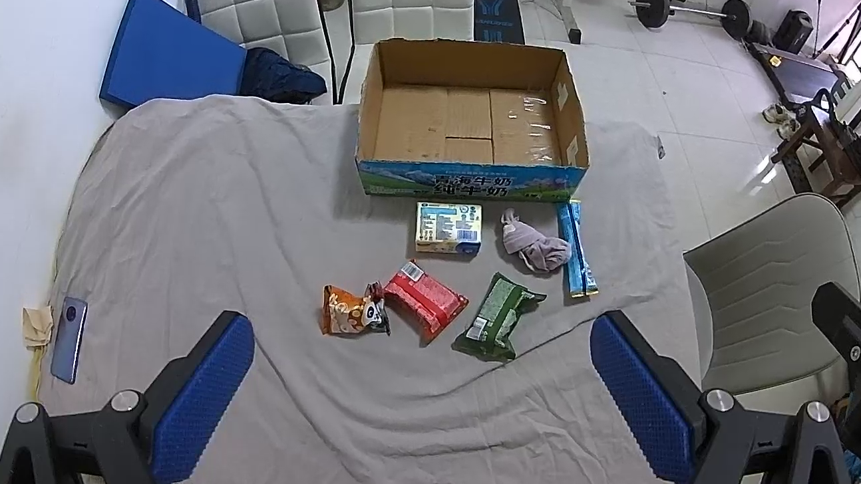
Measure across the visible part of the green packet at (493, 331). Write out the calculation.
Real span ≈ 11.4 cm
Endpoints: (480, 358), (518, 284)
Span in pixels = √((518 - 480)² + (358 - 284)²) = 83 px
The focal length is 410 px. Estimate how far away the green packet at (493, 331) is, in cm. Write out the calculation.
Depth = focal length × real span / span in pixels = 410 × 11.4 / 83 = 56.3 cm
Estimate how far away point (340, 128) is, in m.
0.705
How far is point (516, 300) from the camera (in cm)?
53.8
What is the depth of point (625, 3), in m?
2.163
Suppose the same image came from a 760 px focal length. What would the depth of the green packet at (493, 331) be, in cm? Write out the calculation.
Depth = focal length × real span / span in pixels = 760 × 11.4 / 83 = 104.4 cm
